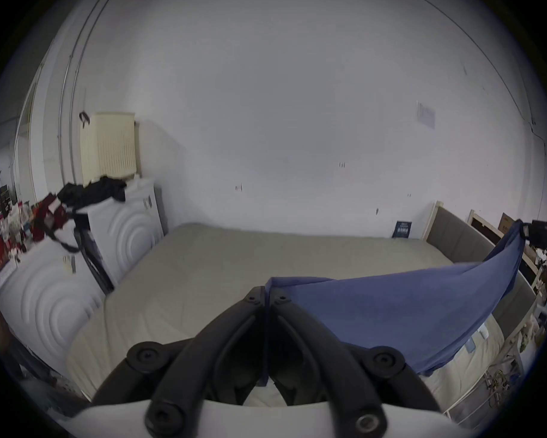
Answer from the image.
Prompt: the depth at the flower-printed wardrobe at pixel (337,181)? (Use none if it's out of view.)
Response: none

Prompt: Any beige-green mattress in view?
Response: Yes.

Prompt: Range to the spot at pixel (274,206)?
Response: About 43 inches from the camera.

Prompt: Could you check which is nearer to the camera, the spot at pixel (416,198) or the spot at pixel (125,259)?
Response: The nearer one is the spot at pixel (125,259).

